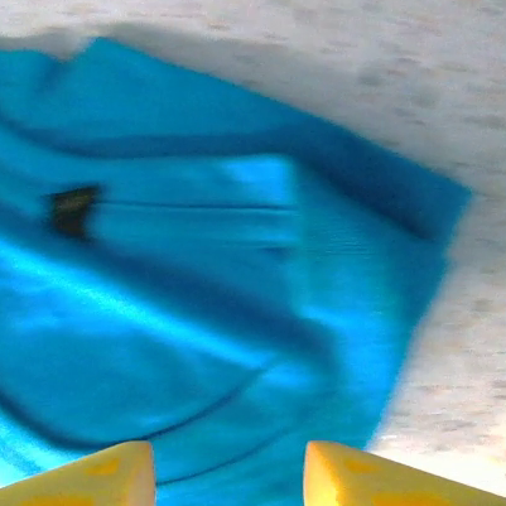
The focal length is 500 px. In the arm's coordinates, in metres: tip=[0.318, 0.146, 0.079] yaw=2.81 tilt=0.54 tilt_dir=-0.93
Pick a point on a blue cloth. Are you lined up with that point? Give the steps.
Blue cloth: at (240, 297)
Spot straight below the gripper: (302, 388)
Gap right in the image ≈ -0.018 m
Gap up in the image ≈ 0.024 m
Image right, in the arm's axes = (cos(yaw), sin(yaw)) = (cos(2.81), sin(2.81)) = (-0.946, 0.326)
Image up, in the arm's axes = (-sin(yaw), cos(yaw)) = (-0.326, -0.946)
Move = gap right × image right + gap up × image up = -0.018 × (-0.946, 0.326) + 0.024 × (-0.326, -0.946) = (0.009, -0.029) m
Goal = tip + move = (0.318, 0.146) + (0.009, -0.029) = (0.327, 0.117) m
Distance to move = √(0.009² + (-0.029)²) = 0.030 m
Lined up (within 0.02 m)? 0.030 ≥ 0.02, so no
